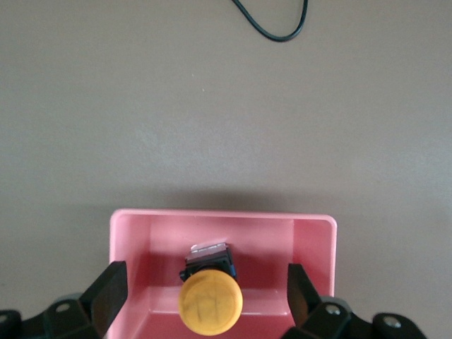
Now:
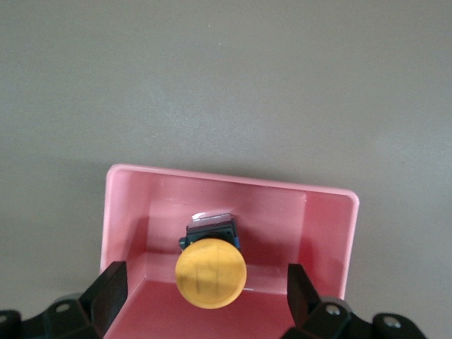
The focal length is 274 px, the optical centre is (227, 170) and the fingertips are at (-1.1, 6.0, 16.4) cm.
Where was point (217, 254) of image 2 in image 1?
[214, 284]
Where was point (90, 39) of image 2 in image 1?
[85, 95]
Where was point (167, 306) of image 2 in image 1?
[171, 336]
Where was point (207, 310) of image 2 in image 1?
[210, 336]
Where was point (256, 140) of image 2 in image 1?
[243, 173]
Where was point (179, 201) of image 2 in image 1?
[178, 235]
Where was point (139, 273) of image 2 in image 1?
[144, 306]
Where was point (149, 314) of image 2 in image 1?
out of view
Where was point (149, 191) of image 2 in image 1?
[149, 229]
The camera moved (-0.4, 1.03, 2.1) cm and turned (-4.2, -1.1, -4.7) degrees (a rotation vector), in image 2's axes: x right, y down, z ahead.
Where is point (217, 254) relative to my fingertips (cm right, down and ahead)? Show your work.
In image 1: (214, 284)
Lens distortion: small
Without the rotation = (214, 284) rotated by (4.2, 1.1, 4.7) degrees = (211, 260)
Shift in x = 211 - 217 = -6 px, too small to triangulate
Depth ≈ 14.6 cm
Right of the camera = (x - centre x) * depth / focal length = (217 - 227) * 14.6 / 274 = -0.5 cm
Down from the camera = (y - centre y) * depth / focal length = (254 - 170) * 14.6 / 274 = 4.5 cm
From the fingertips = (right, down, depth) - fingertips = (-0.5, 4.5, 14.6) - (-1.1, 6.0, 16.4) = (0.6, -1.5, -1.8) cm
Between the fingers? maybe
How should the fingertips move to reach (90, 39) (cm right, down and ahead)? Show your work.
In image 1: (85, 95)
Lens distortion: small
Without the rotation = (85, 95) rotated by (4.2, 1.1, 4.7) degrees = (96, 62)
Shift in y = 62 - 39 = 23 px
Pixels from centre = 62 - 170 = -108 px
Depth = (focal length * move down - pixels from centre * move ahead) / shift = (274 * 1.03 - (-108) * 2.1) / 23 = (282.22 - (-226.8)) / 23 = 509.02 / 23 = 22.1 cm
Right of the camera ≈ -11.2 cm
Down from the camera ≈ -10.7 cm
From the fingertips = (right, down, depth) - fingertips = (-11.2, -10.7, 22.1) - (-1.1, 6.0, 16.4) = (-10.1, -16.7, 5.7) cm
Between the fingers? no
